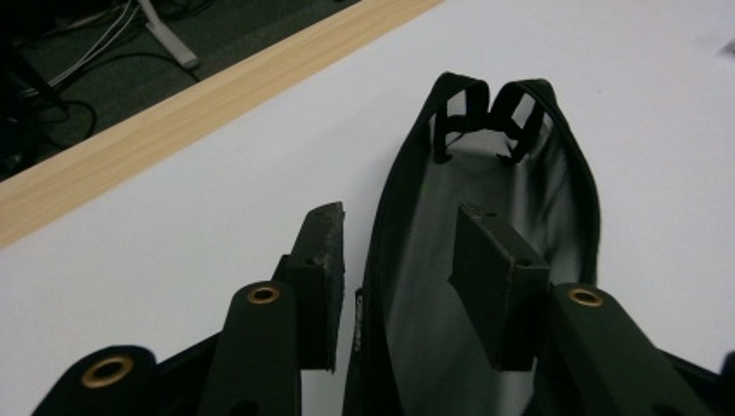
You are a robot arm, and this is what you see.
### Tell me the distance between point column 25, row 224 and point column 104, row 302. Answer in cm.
11.4 centimeters

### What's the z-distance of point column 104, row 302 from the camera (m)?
0.212 meters

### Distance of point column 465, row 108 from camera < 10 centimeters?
no

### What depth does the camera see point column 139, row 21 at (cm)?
194.8 centimeters

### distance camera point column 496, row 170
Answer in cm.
24.2 centimeters

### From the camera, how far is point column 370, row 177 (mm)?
251 millimeters

